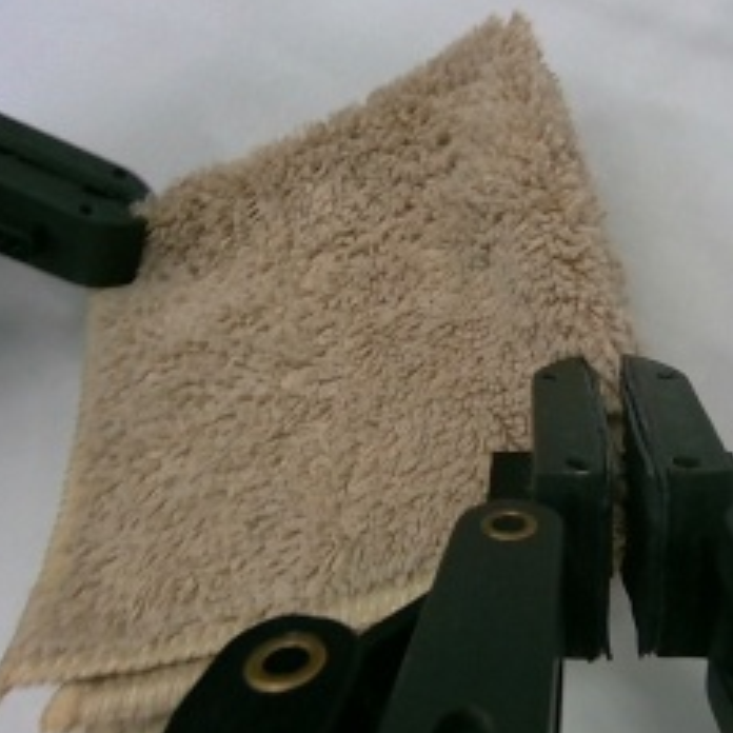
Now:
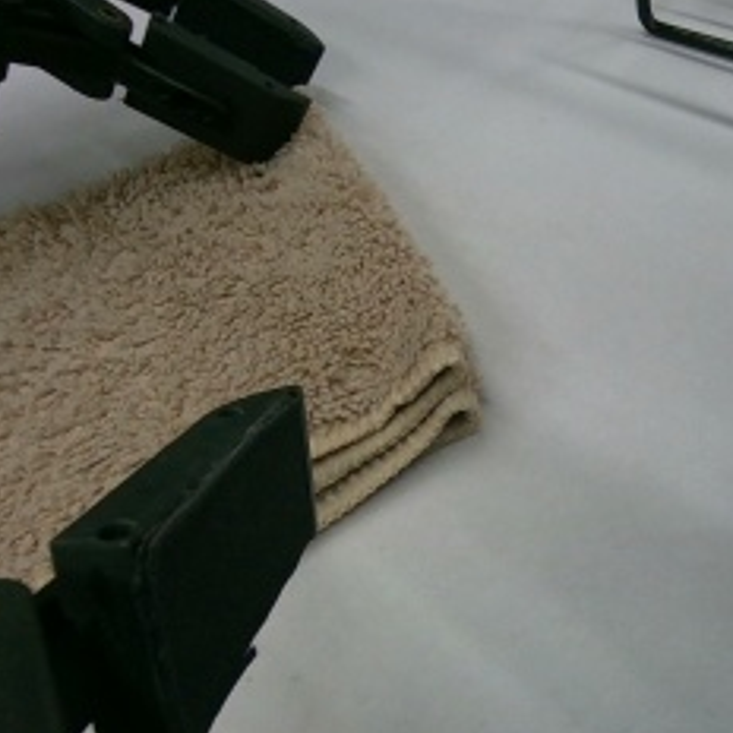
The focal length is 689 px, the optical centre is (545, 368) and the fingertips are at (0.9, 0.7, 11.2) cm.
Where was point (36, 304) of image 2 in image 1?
[236, 305]
